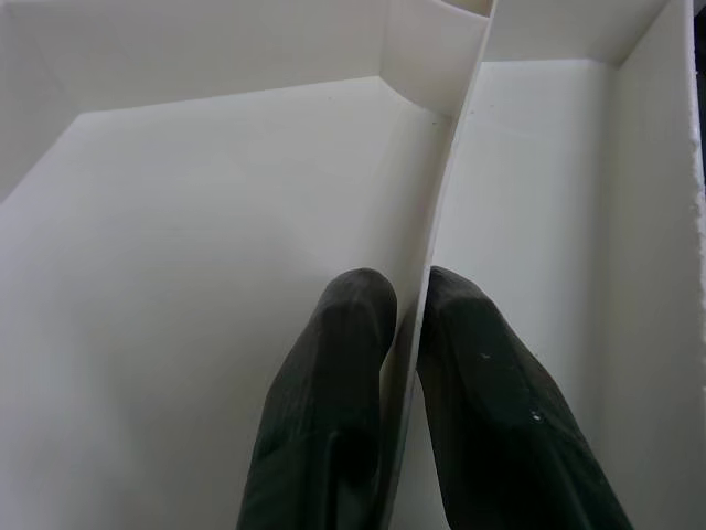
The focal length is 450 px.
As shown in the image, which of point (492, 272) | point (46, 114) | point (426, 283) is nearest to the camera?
point (426, 283)

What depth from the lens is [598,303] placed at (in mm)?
124

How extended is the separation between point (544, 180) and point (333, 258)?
0.254 ft

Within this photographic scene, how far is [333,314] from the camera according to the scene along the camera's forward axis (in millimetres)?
72

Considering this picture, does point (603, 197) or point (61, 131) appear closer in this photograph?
point (603, 197)

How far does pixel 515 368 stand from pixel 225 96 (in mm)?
174

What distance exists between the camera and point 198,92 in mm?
193

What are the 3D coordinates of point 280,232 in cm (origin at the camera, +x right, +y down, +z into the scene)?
(-2.5, -1.0, 14.7)

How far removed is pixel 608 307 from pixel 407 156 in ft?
0.261

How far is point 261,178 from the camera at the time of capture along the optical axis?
0.537ft

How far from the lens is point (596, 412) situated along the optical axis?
108 millimetres

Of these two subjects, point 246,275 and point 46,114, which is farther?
point 46,114

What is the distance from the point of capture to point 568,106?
0.171 m

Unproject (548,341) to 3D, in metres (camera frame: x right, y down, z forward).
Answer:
(0.051, 0.021, 0.119)

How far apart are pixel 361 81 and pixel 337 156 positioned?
0.039 metres

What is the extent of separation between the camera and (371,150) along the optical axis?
0.534 feet

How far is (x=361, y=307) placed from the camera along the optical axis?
0.074 metres

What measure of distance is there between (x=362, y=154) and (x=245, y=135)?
5.1cm

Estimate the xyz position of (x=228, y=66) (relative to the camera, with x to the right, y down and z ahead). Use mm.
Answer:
(-52, -80, 182)

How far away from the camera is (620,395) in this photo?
4.08 inches

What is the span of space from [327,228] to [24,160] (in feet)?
0.464

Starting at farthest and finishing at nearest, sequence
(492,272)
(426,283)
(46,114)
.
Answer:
(46,114) → (492,272) → (426,283)

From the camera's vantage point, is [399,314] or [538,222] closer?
[399,314]
